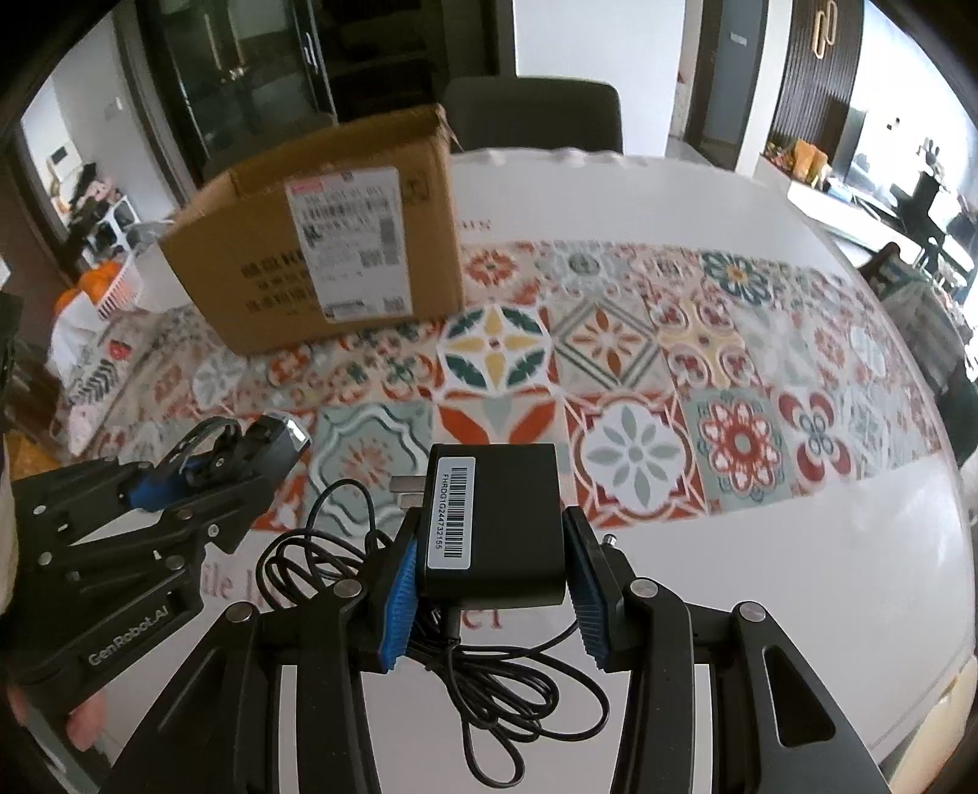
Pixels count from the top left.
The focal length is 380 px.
In the frame, the black power adapter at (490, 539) relative to the patterned tile cloth at (687, 384) is on the left.
To reach the cardboard box at (276, 240), the patterned tile cloth at (687, 384) would have to move horizontally in the image, toward the left.
In image terms, the vertical direction the patterned tile cloth at (687, 384) must move to reach the black power adapter is down.
The cardboard box at (276, 240) is the target; the vertical direction the black power adapter needs to travel in the image is up.
Camera depth of the black power adapter relative to the cardboard box at (276, 240): closer.
toward the black power adapter, the camera-relative depth direction for the patterned tile cloth at (687, 384): closer
